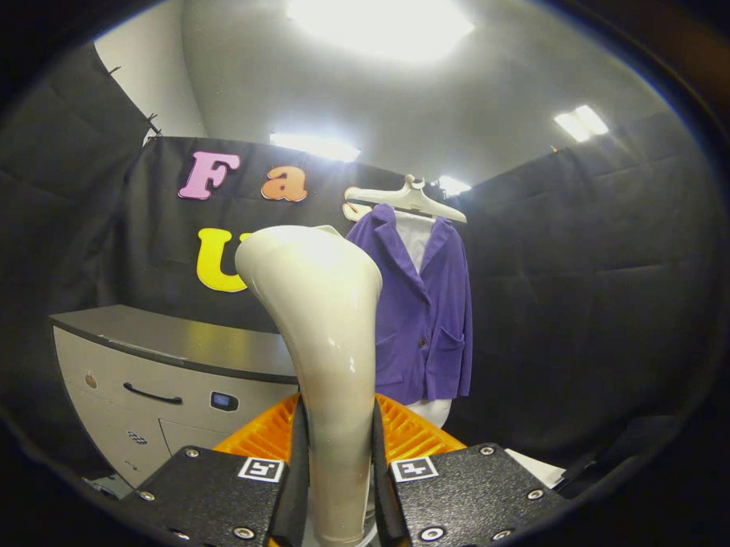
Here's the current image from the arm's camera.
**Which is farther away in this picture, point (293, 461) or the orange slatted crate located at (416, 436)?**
the orange slatted crate located at (416, 436)

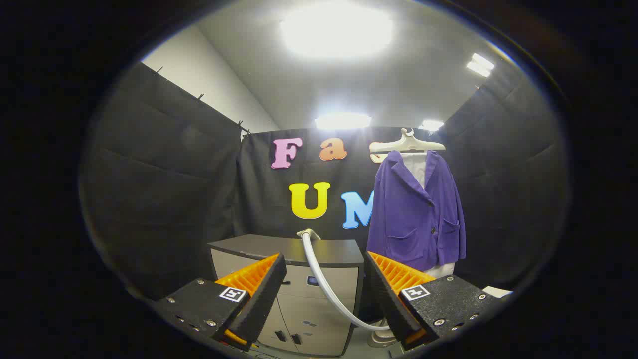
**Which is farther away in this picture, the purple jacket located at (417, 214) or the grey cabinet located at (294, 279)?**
the purple jacket

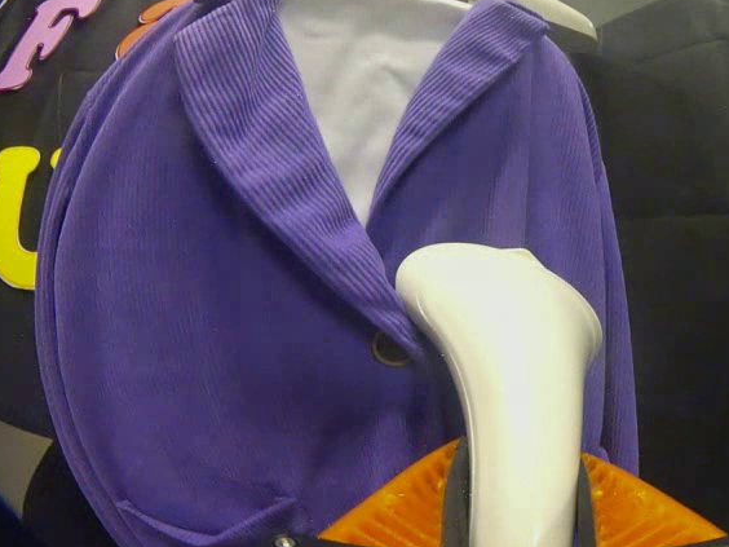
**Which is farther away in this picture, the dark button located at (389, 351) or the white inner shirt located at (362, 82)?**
the white inner shirt

